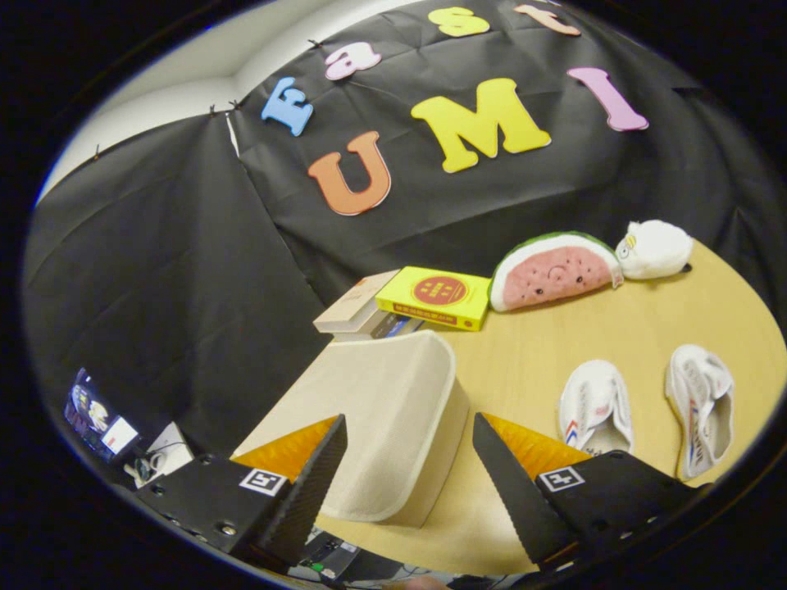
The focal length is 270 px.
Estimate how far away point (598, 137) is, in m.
0.476
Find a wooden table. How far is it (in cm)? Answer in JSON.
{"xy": [621, 328], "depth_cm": 37.1}
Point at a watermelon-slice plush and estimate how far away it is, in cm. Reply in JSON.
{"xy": [552, 272], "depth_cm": 49.1}
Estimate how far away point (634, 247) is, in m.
0.410
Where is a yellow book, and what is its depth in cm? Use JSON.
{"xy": [434, 297], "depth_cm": 61.9}
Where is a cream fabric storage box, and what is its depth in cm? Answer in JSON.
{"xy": [384, 422], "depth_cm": 22.5}
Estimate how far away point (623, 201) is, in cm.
56.1
